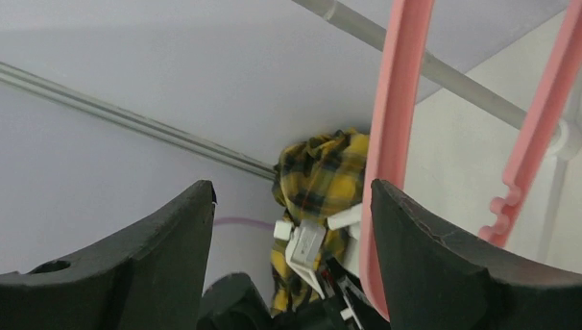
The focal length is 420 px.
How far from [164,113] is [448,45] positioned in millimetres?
634

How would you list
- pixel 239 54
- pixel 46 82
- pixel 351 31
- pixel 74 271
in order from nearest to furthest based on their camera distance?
pixel 74 271 → pixel 351 31 → pixel 239 54 → pixel 46 82

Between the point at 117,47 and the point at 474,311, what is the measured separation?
2.801 feet

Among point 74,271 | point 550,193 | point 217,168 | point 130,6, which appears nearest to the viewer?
point 74,271

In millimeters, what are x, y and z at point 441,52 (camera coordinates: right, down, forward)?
(262, -196, 707)

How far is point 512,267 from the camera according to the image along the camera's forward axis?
7.2cm

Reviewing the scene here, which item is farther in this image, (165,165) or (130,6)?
(165,165)

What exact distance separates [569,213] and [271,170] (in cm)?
74.3

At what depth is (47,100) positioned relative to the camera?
91.3 centimetres

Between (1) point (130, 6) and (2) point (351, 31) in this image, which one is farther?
(1) point (130, 6)

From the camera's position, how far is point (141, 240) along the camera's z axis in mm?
91

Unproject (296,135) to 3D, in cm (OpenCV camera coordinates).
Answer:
(1.3, -7.2, 98.6)

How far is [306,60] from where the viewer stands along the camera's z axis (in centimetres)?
76.5

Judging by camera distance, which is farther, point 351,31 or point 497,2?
point 497,2

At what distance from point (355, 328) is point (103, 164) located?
73.2cm

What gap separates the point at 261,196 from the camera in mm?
1109

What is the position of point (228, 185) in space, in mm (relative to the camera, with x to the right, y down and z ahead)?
(-161, 50, 1073)

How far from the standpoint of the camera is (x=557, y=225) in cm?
51.3

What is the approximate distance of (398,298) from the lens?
11.3cm

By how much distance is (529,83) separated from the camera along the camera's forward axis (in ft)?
2.003

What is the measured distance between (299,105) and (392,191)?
2.534 ft

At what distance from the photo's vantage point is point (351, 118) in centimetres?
90.4

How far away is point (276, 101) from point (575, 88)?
538 mm
